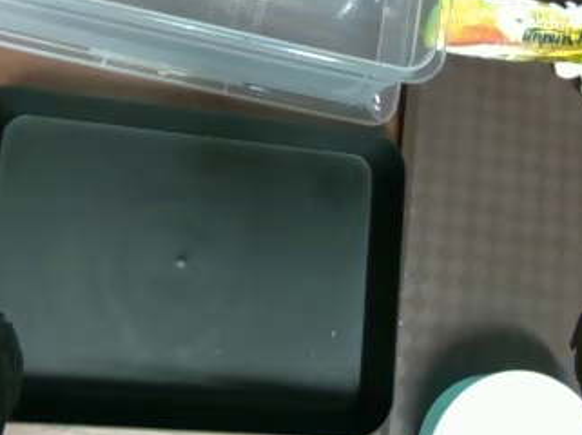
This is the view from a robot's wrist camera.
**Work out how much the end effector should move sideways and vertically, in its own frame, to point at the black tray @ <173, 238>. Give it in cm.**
7.7 centimeters to the left; 15.8 centimeters down

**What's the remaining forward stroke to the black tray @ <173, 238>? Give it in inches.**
about 9.6 inches

